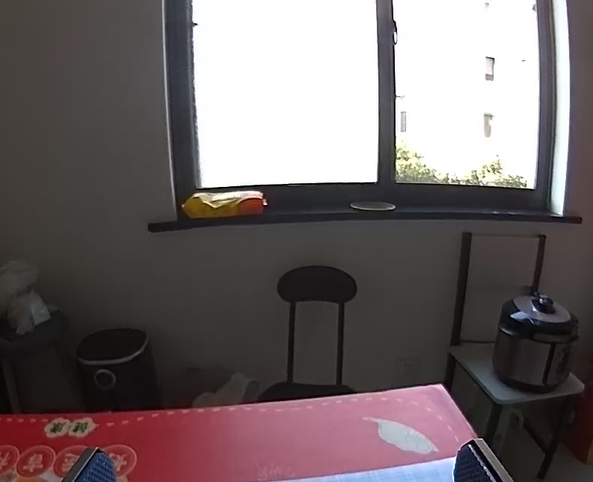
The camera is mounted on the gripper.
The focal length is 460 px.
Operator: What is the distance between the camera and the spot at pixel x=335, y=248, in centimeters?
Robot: 148.0 centimeters
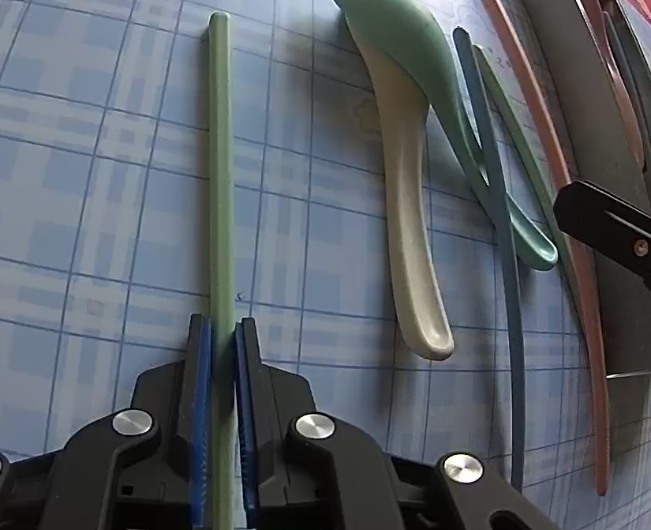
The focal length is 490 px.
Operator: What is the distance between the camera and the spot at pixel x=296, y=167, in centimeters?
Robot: 15.2 centimeters
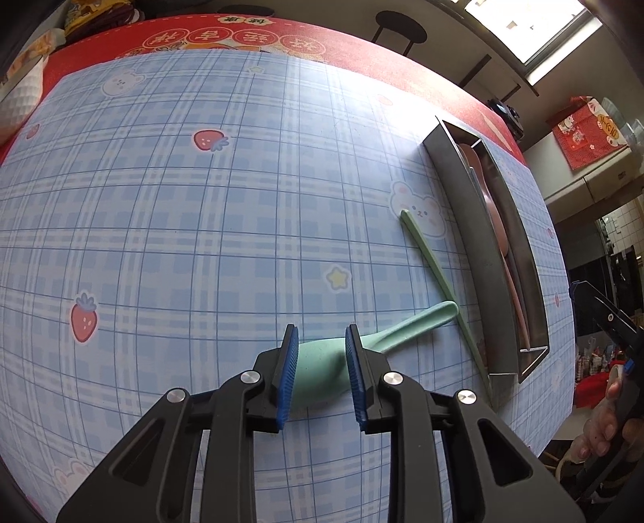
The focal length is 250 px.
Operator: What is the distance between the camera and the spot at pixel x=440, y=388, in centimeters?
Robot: 16.3 centimeters
